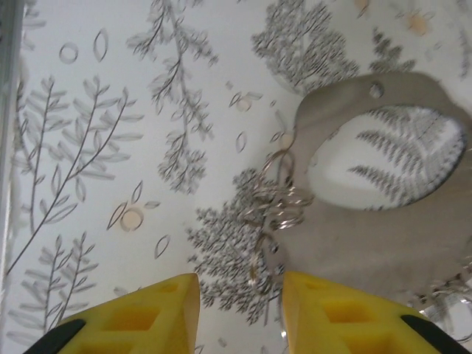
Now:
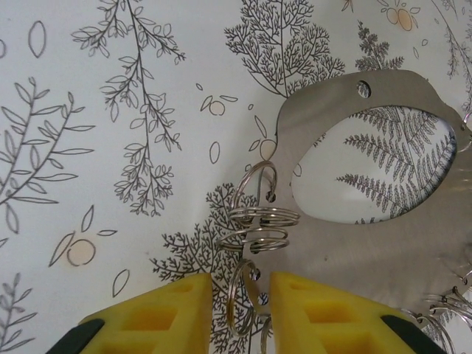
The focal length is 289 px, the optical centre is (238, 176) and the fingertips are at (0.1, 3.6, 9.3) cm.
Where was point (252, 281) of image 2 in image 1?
[271, 253]
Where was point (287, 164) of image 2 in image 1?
[304, 154]
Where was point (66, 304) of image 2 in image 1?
[119, 261]
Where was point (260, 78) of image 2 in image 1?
[281, 79]
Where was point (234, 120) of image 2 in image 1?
[259, 115]
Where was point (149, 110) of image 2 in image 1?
[187, 105]
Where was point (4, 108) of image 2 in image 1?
[74, 102]
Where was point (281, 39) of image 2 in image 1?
[300, 44]
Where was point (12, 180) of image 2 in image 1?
[80, 159]
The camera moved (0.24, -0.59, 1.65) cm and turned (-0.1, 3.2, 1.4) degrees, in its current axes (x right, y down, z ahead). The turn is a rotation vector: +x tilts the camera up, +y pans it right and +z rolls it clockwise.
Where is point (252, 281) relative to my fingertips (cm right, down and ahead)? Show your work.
In image 1: (271, 253)
Lens distortion: small
Without the rotation = (271, 253) rotated by (0.1, -3.2, -1.4) degrees = (257, 251)
Parallax in y = 251 - 281 = -30 px
Pixels from centre = 251 - 176 = 75 px
Depth = (focal length × move down - pixels from centre × move ahead) / parallax = (289 × (-0.59) - 75 × 1.65) / (-30) = (-170.51 - 123.75) / (-30) = -294.26 / (-30) = 9.8 cm
Right of the camera = (x - centre x) × depth / focal length = (252 - 238) × 9.8 / 289 = 0.5 cm
Down from the camera = (y - centre y) × depth / focal length = (281 - 176) × 9.8 / 289 = 3.6 cm
From the fingertips = (right, down, depth) - fingertips = (0.5, 3.6, 9.8) - (0.1, 3.6, 9.3) = (0.4, 0.0, 0.5) cm
Would closing now pinch that exact spot? yes
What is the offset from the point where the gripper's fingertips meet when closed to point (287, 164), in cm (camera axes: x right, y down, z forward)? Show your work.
In image 1: (304, 154)
Lens distortion: small
Without the rotation = (304, 154) rotated by (0.1, -3.2, -1.4) degrees = (287, 152)
Parallax in y = 152 - 164 = -12 px
Pixels from centre = 152 - 176 = -24 px
Depth = (focal length × move down - pixels from centre × move ahead) / parallax = (289 × (-0.59) - (-24) × 1.65) / (-12) = (-170.51 - (-39.6)) / (-12) = -130.91 / (-12) = 10.9 cm
Right of the camera = (x - centre x) × depth / focal length = (287 - 238) × 10.9 / 289 = 1.8 cm
Down from the camera = (y - centre y) × depth / focal length = (164 - 176) × 10.9 / 289 = -0.5 cm
From the fingertips = (right, down, depth) - fingertips = (1.8, -0.5, 10.9) - (0.1, 3.6, 9.3) = (1.7, -4.1, 1.6) cm
Would closing now pinch that exact spot? no
